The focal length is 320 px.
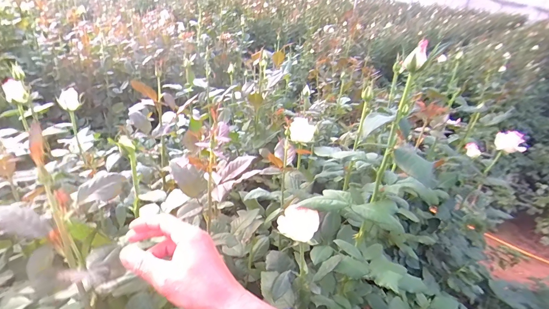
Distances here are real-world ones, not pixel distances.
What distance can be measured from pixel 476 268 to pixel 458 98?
68.0cm

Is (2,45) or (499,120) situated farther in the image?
(2,45)

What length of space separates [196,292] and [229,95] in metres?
0.95

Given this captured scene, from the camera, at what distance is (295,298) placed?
0.54m

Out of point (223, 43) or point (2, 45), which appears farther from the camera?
point (223, 43)

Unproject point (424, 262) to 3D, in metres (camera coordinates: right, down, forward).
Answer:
(0.523, 0.376, 1.126)

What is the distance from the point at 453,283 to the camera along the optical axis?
111.6 centimetres

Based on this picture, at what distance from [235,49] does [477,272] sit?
179.1 centimetres

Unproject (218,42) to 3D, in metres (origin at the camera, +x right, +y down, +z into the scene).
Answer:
(-0.374, -0.747, 2.162)

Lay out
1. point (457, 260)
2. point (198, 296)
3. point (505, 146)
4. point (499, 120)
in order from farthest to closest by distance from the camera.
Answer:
1. point (499, 120)
2. point (457, 260)
3. point (505, 146)
4. point (198, 296)

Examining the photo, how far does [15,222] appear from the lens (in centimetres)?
33.8

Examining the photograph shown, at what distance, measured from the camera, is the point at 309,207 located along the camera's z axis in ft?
1.56

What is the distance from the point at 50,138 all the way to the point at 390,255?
1.09m

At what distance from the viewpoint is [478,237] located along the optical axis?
149.4 centimetres

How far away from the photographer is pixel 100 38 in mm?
1826

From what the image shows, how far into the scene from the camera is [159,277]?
12.73 inches

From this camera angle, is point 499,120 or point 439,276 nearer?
point 439,276

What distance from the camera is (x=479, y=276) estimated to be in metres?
1.31

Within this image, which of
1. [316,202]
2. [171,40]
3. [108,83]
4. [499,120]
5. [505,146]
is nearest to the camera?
[316,202]

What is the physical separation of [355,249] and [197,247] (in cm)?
31.7

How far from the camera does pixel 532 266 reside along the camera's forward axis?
222.2 cm

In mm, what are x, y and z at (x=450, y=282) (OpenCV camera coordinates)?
(607, 442, 1119)

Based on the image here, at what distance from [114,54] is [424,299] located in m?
1.91
